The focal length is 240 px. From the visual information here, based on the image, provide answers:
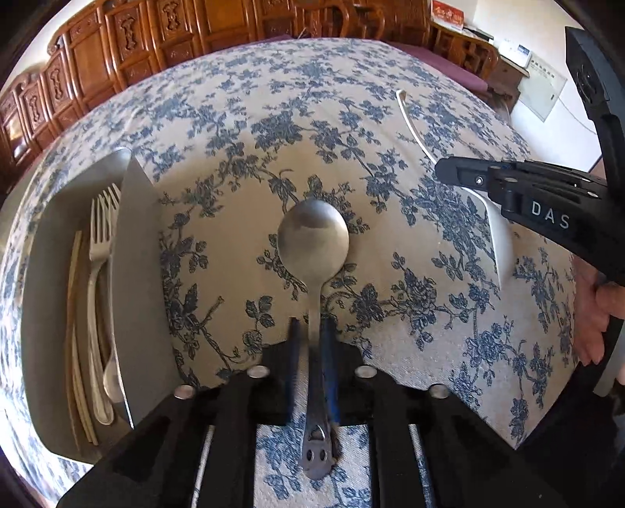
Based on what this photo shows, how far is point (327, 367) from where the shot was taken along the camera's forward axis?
0.082m

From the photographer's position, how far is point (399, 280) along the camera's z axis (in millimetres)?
143

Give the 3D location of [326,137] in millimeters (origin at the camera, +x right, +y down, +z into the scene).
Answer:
(14, -119, 201)

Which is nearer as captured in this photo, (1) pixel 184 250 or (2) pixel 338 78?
(1) pixel 184 250

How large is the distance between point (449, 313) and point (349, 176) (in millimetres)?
125

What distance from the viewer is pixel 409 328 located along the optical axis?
0.131m

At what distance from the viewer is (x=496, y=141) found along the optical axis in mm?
232

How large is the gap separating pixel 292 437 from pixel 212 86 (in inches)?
16.67

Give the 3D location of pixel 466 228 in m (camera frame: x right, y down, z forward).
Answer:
(0.123, -0.030, 0.162)

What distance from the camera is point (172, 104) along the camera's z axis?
0.251 m

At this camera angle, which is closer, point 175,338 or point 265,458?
point 265,458

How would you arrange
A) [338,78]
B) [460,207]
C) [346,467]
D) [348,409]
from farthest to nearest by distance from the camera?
[338,78], [460,207], [346,467], [348,409]

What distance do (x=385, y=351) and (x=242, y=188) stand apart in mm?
152

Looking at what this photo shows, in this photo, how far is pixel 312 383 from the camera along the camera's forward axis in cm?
11.6

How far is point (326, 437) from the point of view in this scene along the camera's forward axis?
0.337ft

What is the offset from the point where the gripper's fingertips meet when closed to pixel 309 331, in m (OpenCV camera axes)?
(-0.001, 0.002, 0.000)

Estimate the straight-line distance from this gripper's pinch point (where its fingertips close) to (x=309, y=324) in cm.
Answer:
0.3

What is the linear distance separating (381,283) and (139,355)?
13.8 cm

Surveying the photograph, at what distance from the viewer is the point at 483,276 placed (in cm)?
14.5

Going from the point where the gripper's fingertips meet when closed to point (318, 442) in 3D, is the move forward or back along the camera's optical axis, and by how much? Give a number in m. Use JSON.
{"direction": "back", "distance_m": 0.029}

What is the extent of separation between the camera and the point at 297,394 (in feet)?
0.379

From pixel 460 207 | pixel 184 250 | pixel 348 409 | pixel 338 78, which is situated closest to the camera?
pixel 348 409

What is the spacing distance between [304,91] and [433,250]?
0.251 meters

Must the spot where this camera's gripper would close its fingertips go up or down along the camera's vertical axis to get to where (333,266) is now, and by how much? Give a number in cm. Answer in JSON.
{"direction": "up", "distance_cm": 3.5}

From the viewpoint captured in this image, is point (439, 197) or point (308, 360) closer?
point (308, 360)

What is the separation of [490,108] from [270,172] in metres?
0.461

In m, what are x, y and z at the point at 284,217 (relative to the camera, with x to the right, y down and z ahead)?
(-0.017, -0.031, 0.150)
